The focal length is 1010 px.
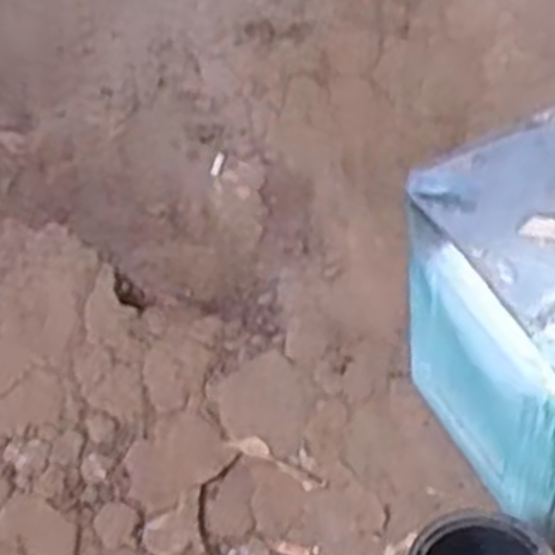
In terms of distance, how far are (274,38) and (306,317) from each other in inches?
18.64

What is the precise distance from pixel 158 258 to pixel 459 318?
426mm

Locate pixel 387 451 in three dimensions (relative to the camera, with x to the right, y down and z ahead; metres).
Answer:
(0.102, 0.161, 0.922)

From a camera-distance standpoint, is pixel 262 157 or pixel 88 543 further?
pixel 262 157

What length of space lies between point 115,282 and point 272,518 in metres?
0.325

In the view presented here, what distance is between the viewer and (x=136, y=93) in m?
1.320

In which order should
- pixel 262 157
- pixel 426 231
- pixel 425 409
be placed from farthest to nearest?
pixel 262 157 > pixel 425 409 > pixel 426 231

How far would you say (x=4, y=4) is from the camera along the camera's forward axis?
148.7cm

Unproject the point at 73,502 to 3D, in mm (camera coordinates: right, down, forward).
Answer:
(-190, 210, 934)

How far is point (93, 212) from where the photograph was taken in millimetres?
1188

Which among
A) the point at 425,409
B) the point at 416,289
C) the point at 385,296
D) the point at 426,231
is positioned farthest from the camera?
the point at 385,296

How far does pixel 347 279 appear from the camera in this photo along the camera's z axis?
3.531ft

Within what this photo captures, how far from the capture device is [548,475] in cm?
74.3

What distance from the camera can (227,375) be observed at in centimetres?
100.1

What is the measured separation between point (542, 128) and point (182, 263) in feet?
1.470

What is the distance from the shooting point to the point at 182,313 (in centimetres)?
105.6

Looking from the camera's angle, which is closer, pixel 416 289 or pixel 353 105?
pixel 416 289

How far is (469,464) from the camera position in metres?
0.887

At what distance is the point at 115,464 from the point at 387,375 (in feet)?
0.901

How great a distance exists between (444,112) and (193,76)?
33.2cm

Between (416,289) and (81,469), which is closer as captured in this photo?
(416,289)

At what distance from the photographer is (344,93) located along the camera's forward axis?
1.271m

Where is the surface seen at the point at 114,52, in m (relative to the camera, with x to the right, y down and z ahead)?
(-0.215, -0.296, 1.381)
